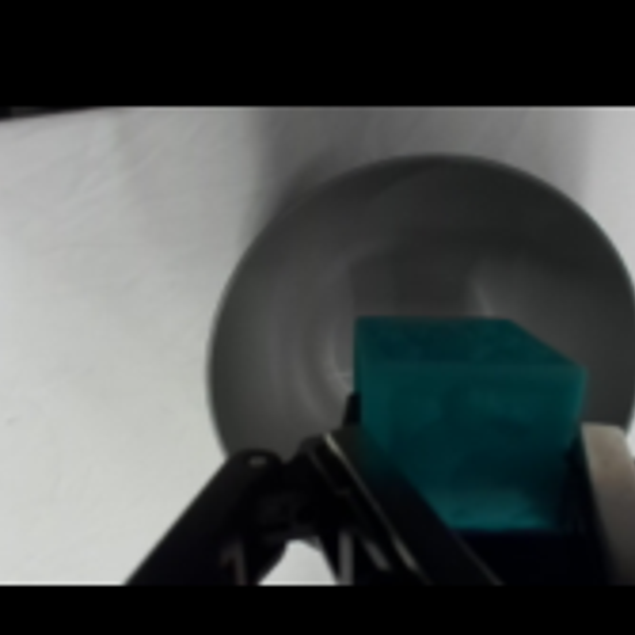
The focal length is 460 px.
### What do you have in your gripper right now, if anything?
A teal cube

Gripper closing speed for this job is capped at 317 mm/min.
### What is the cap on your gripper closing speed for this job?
My gripper closing speed is capped at 317 mm/min.

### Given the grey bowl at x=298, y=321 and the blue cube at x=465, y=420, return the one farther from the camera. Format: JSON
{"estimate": "grey bowl"}

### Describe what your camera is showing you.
My gripper's dark fingers reach in from the bottom of the view, with a teal block between them. Below is a round grey bowl resting on a pale, whitish surface. Black bands run across the top and bottom of the image.

